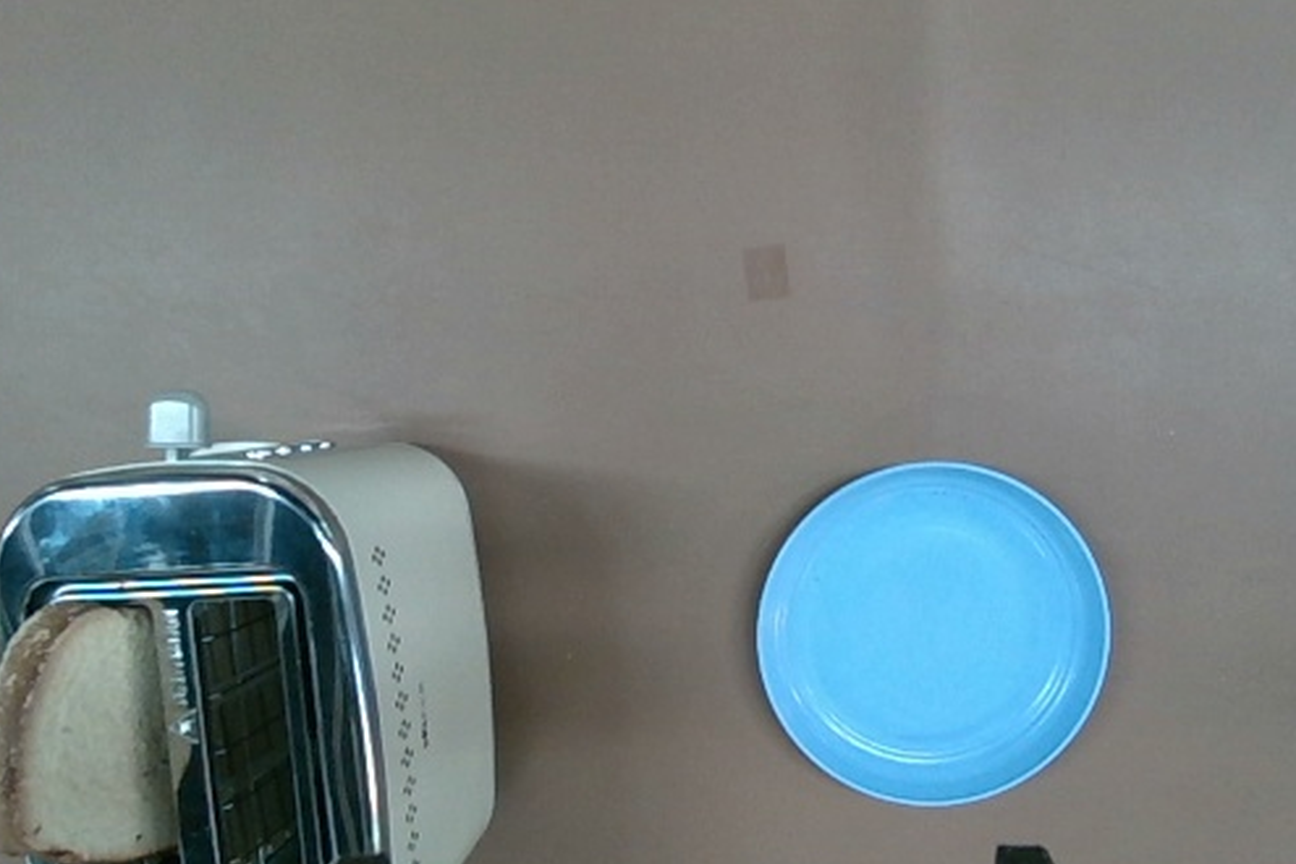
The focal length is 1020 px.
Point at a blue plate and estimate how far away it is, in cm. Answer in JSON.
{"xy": [933, 619], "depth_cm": 58.6}
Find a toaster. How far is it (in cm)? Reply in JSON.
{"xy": [305, 585], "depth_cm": 41.2}
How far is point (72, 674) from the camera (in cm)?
38.8
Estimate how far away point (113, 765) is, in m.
0.410
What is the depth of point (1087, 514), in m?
0.586
